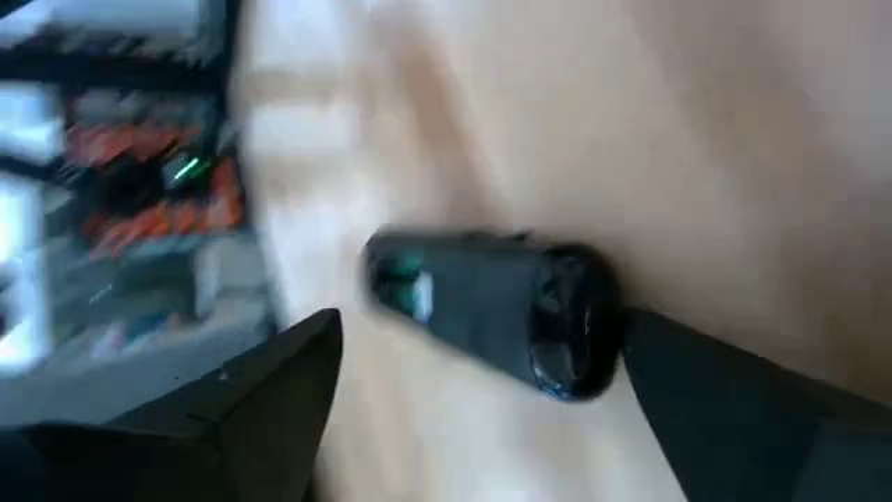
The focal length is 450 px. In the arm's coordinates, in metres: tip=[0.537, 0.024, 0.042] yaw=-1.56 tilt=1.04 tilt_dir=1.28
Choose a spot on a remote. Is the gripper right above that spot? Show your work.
Remote: pixel (496, 307)
Going straight down, the gripper lands at: (533, 319)
Gap right in the image ≈ -0.016 m
Gap up in the image ≈ 0.000 m
Image right, in the arm's axes = (cos(yaw), sin(yaw)) = (cos(-1.56), sin(-1.56)) = (0.011, -1.000)
Image up, in the arm's axes = (-sin(yaw), cos(yaw)) = (1.000, 0.011)
Move = gap right × image right + gap up × image up = -0.016 × (0.011, -1.000) + 0.000 × (1.000, 0.011) = (0.000, 0.016) m
Target = tip + move = (0.537, 0.024) + (0.000, 0.016) = (0.537, 0.040) m
Distance to move = √(0.000² + 0.016²) = 0.016 m
Lined up (within 0.02 m)? 0.016 < 0.02, so yes
